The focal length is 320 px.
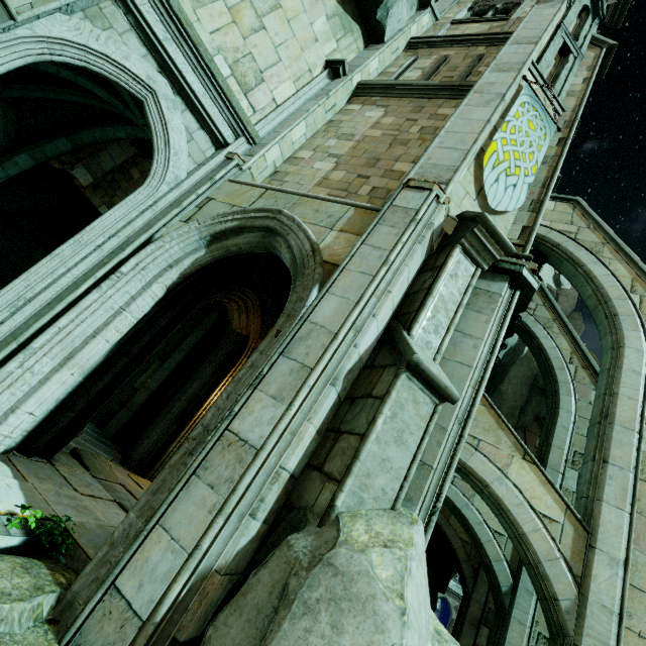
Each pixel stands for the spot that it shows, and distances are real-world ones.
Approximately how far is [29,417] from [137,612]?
3332mm

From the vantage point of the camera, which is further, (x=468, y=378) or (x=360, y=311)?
(x=468, y=378)

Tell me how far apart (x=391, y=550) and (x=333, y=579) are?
55 cm

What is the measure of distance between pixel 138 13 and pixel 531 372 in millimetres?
20524

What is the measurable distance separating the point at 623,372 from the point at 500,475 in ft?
13.8

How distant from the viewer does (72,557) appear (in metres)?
3.46

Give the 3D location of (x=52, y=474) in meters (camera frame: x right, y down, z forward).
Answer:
(-4.01, 2.26, 4.80)

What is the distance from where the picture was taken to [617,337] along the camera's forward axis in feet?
28.6

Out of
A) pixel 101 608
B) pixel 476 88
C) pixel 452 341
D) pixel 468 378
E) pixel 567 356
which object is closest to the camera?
pixel 101 608

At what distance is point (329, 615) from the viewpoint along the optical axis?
6.84 ft

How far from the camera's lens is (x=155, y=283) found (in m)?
5.33

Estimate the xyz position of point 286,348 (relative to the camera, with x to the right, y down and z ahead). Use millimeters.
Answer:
(-421, 294, 3695)

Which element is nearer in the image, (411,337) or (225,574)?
(225,574)

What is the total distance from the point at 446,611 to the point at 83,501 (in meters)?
67.3

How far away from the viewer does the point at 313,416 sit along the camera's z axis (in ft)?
11.0

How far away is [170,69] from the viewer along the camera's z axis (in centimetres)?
615

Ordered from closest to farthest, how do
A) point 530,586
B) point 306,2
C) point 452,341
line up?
point 452,341 < point 306,2 < point 530,586

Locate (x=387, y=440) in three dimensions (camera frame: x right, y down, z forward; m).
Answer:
(0.65, 1.20, 3.30)

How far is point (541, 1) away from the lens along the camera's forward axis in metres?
9.52

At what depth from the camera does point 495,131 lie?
645 cm

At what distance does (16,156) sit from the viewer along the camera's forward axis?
34.4 ft

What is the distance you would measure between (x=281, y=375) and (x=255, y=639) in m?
2.04

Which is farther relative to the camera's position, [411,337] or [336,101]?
[336,101]
